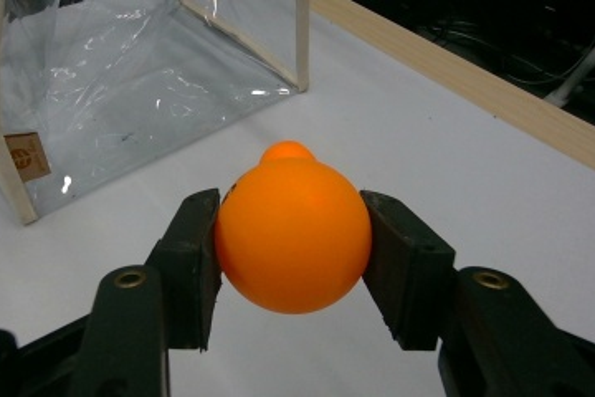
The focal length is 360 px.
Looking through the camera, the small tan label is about 214 millimetres away.
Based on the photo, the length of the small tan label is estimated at 28 millimetres.
